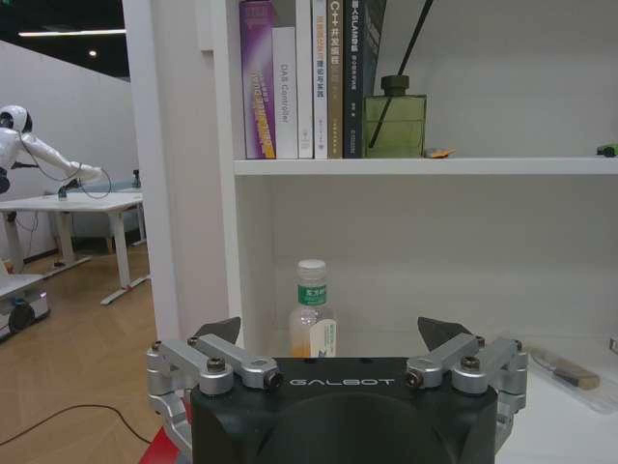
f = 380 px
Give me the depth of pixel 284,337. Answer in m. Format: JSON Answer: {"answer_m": 0.746}
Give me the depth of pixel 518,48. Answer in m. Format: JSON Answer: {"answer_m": 0.628}
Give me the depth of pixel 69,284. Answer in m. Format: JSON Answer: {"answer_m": 3.248}
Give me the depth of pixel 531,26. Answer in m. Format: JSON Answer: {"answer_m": 0.619}
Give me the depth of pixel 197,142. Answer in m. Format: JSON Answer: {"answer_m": 0.721}
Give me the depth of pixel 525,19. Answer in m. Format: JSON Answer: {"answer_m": 0.618}
